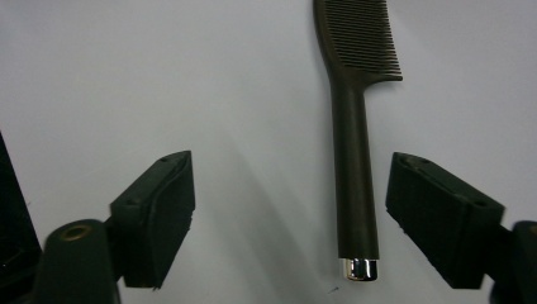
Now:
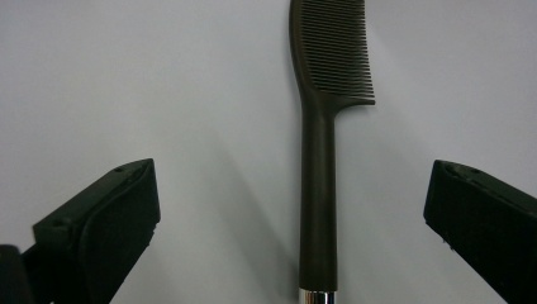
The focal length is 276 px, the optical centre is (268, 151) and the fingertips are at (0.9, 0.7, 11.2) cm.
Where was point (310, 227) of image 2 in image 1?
[347, 196]
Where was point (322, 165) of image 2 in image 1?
[355, 135]
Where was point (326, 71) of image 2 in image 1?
[352, 50]
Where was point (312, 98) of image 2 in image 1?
[340, 74]
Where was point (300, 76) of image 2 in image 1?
[327, 54]
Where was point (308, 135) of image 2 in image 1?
[339, 108]
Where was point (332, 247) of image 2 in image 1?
[371, 215]
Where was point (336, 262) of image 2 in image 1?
[376, 231]
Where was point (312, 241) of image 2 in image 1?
[350, 209]
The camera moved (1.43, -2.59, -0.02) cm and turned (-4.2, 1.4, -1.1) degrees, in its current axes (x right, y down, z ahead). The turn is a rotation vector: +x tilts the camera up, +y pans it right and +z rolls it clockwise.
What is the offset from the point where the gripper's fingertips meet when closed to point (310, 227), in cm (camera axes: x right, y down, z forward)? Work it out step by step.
Same point in image 1: (347, 196)
Lens distortion: small
Without the rotation = (347, 196) rotated by (4.2, -1.4, 1.1) degrees = (338, 177)
Parallax in y = 177 - 227 = -50 px
Pixels from centre = 177 - 151 = 26 px
Depth = (focal length * move down - pixels from centre * move ahead) / parallax = (276 * (-2.59) - 26 * (-0.02)) / (-50) = (-714.84 - (-0.52)) / (-50) = -714.32 / (-50) = 14.3 cm
Right of the camera = (x - centre x) * depth / focal length = (310 - 268) * 14.3 / 276 = 2.2 cm
Down from the camera = (y - centre y) * depth / focal length = (227 - 151) * 14.3 / 276 = 3.9 cm
From the fingertips = (right, down, depth) - fingertips = (2.2, 3.9, 14.3) - (0.9, 0.7, 11.2) = (1.3, 3.2, 3.1) cm
Between the fingers? no
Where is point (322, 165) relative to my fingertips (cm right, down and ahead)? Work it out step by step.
Same point in image 1: (355, 135)
Lens distortion: small
Without the rotation = (355, 135) rotated by (4.2, -1.4, 1.1) degrees = (349, 116)
Parallax in y = 116 - 165 = -49 px
Pixels from centre = 116 - 151 = -35 px
Depth = (focal length * move down - pixels from centre * move ahead) / parallax = (276 * (-2.59) - (-35) * (-0.02)) / (-49) = (-714.84 - 0.7) / (-49) = -715.54 / (-49) = 14.6 cm
Right of the camera = (x - centre x) * depth / focal length = (322 - 268) * 14.6 / 276 = 2.9 cm
Down from the camera = (y - centre y) * depth / focal length = (165 - 151) * 14.6 / 276 = 0.7 cm
From the fingertips = (right, down, depth) - fingertips = (2.9, 0.7, 14.6) - (0.9, 0.7, 11.2) = (2.0, 0.0, 3.4) cm
Between the fingers? no
